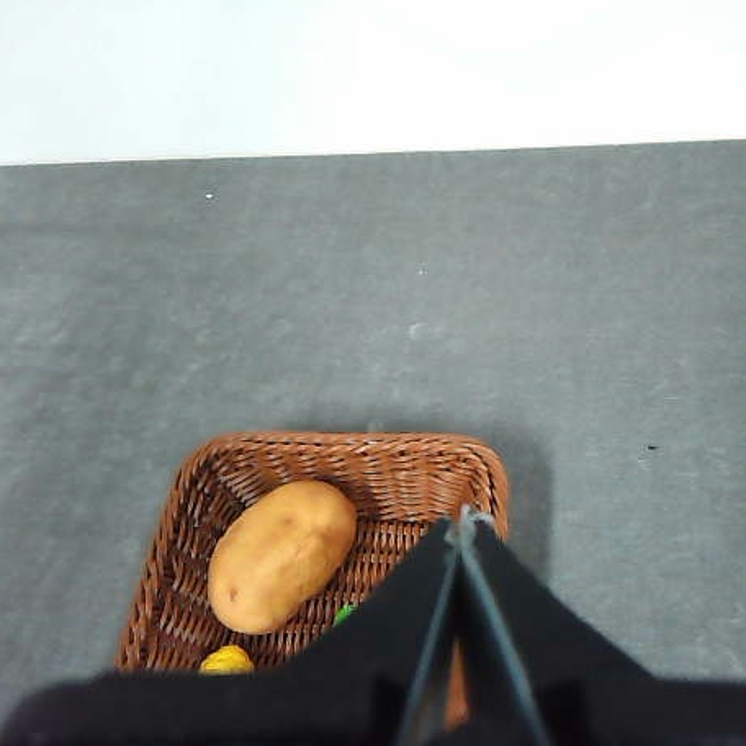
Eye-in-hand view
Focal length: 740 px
Question: the potato, width
I need it in millimeters. Just the number.
Answer: 61

Question: The potato, length end to end (millimeters)? Just the number.
Answer: 92

Question: What is the distance between the potato seen at [282, 553] and the basket seen at [404, 467], measured point to point (millimeters)? Just the number.
Answer: 82

